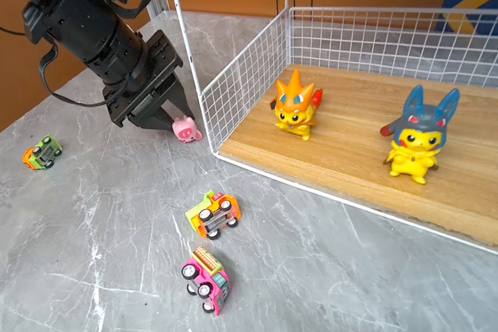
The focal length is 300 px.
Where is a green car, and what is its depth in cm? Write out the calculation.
Position in the image: (41, 155)
Edges: (28, 166), (58, 143)
Size in pixels = sqrt((58 - 28)**2 + (166 - 143)**2) = 38 px
Actual size ~ 5.4 cm
Distance = focal length * actual size / size in pixels = 300 * 5.4 / 38 = 42.6 cm
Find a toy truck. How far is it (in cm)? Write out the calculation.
Position in the image: (214, 214)
Edges: (192, 227), (236, 200)
Size in pixels = sqrt((236 - 192)**2 + (227 - 200)**2) = 52 px
Actual size ~ 4.9 cm
Distance = focal length * actual size / size in pixels = 300 * 4.9 / 52 = 28.3 cm
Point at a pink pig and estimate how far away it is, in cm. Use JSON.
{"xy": [184, 127], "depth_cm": 39.5}
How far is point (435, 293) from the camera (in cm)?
23.2
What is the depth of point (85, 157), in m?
0.45
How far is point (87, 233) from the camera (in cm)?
35.9
